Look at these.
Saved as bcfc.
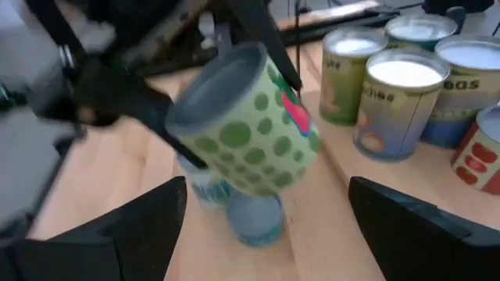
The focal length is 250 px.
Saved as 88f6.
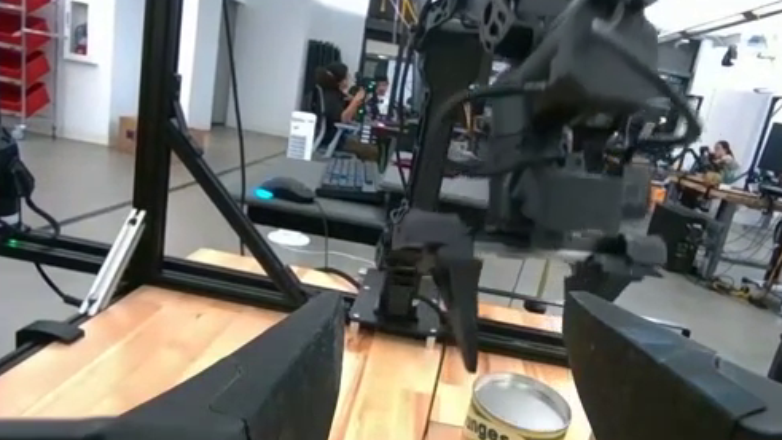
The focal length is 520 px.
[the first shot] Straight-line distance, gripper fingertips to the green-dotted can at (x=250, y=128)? 2.6 centimetres
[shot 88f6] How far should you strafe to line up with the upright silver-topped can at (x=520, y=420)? 5.8 centimetres right
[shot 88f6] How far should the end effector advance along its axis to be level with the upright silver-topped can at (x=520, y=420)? 16.9 centimetres
